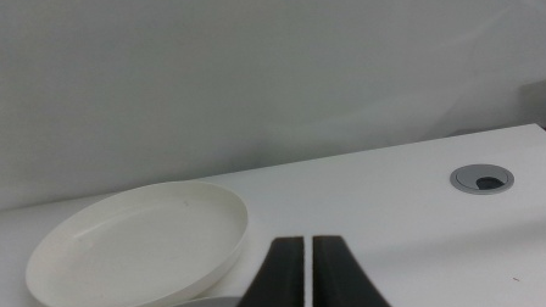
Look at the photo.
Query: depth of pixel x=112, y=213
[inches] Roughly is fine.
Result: 22 inches
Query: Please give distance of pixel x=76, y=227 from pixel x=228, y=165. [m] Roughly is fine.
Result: 0.17 metres
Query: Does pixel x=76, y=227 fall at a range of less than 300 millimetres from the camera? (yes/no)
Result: no
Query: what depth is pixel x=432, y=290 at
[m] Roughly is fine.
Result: 0.39 metres
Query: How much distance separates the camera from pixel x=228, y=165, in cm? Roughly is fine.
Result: 62 centimetres
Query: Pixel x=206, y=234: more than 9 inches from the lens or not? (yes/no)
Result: yes
